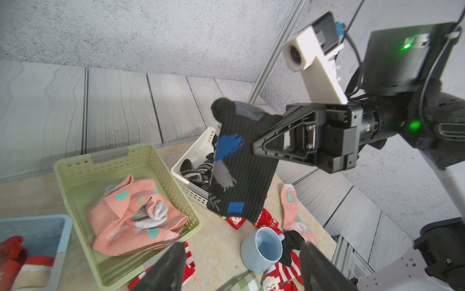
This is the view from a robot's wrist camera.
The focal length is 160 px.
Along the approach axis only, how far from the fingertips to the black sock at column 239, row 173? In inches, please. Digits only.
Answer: 4.2
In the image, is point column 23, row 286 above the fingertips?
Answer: no
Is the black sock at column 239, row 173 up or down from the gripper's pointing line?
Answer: down
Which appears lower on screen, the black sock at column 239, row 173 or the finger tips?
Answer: the finger tips
